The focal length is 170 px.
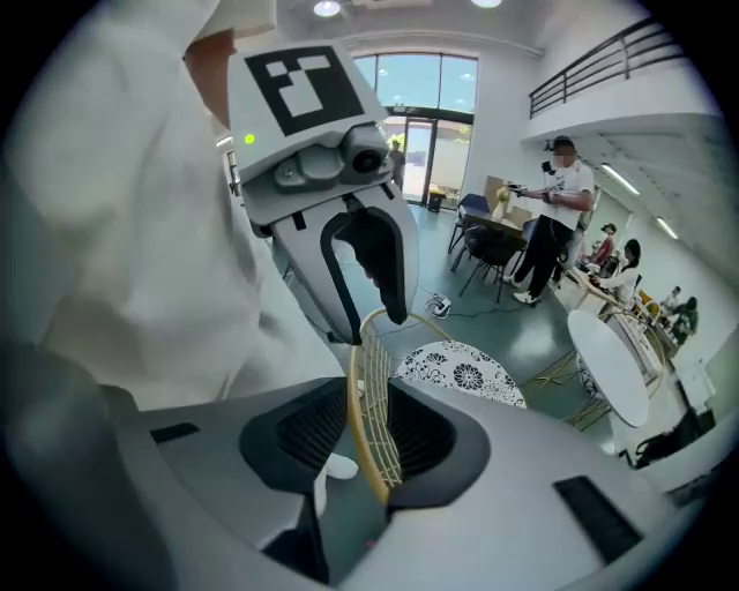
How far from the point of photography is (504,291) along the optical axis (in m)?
1.684

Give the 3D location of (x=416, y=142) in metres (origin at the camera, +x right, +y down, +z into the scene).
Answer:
(1.216, -3.903, 3.586)

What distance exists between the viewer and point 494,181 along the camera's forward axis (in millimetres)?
3232

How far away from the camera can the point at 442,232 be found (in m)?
2.930

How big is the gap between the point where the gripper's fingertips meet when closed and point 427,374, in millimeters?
470

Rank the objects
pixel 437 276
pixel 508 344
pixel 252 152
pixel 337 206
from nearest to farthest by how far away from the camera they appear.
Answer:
pixel 252 152, pixel 337 206, pixel 508 344, pixel 437 276

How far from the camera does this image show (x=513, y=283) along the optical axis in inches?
70.88

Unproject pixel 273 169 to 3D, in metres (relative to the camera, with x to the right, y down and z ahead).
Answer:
(-0.057, -0.073, 0.082)

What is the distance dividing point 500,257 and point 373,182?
1.624m

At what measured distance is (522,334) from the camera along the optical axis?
4.066ft

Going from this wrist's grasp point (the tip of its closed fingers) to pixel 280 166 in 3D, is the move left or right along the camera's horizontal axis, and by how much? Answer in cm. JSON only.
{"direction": "left", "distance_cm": 4.4}

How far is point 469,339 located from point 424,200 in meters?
4.414

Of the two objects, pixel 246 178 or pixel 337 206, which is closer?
pixel 246 178

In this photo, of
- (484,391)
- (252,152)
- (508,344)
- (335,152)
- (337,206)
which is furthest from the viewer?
(508,344)

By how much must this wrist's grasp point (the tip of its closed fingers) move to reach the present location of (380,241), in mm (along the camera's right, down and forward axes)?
(17, -99, 44)

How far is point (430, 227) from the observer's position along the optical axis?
3072 millimetres

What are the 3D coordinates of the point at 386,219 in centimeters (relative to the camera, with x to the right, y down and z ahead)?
(1.3, -5.7, 12.9)

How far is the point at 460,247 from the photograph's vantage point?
95.53 inches

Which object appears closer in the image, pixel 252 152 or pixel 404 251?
pixel 252 152

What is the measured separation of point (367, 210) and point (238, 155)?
0.091 m

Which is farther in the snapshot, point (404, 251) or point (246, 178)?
point (404, 251)

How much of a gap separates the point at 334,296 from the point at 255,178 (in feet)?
0.292

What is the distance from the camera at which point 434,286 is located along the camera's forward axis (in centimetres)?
169.7

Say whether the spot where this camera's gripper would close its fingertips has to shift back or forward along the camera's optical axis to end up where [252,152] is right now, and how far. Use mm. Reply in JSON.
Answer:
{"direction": "back", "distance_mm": 40}

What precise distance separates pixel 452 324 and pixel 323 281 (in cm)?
143.1

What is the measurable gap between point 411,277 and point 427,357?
46.4cm

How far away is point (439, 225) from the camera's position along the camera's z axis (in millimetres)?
3212
